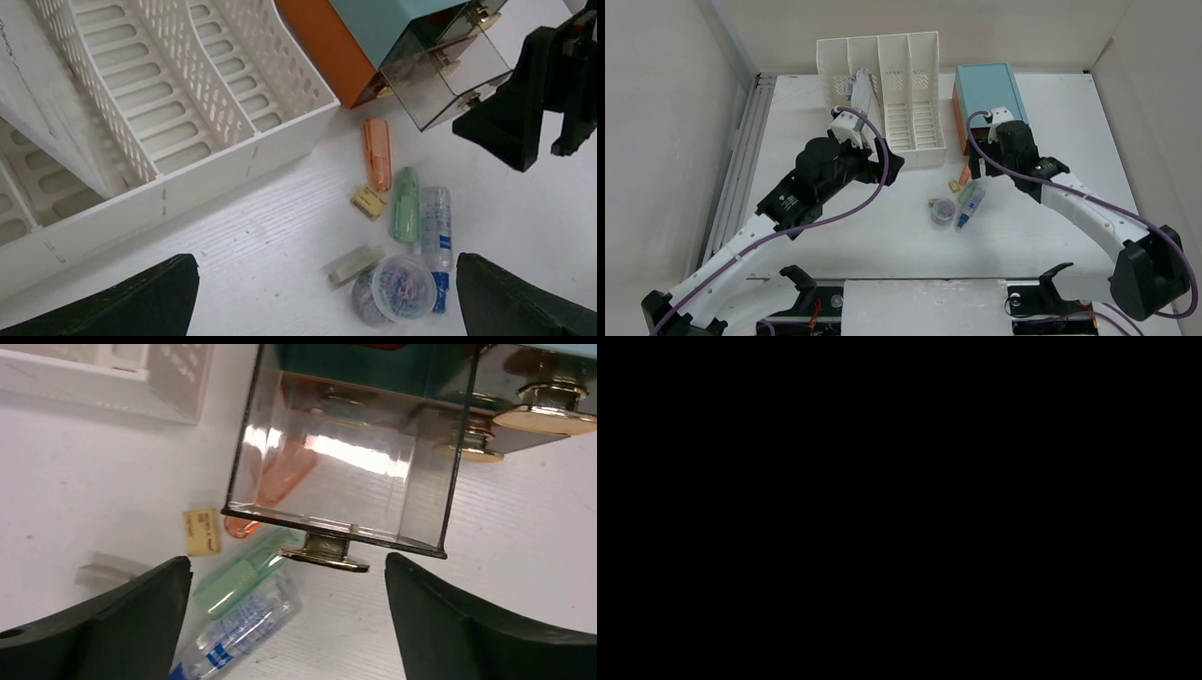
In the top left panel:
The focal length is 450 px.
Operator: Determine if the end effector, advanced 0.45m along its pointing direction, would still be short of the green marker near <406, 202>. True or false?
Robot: false
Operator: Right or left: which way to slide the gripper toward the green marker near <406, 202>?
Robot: right
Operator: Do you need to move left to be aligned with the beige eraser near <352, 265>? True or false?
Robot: false
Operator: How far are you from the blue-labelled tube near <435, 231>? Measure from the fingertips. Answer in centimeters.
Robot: 31.9cm
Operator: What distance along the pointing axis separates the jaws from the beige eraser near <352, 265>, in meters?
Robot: 0.145m
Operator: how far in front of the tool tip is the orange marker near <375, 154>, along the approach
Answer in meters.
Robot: 0.266m
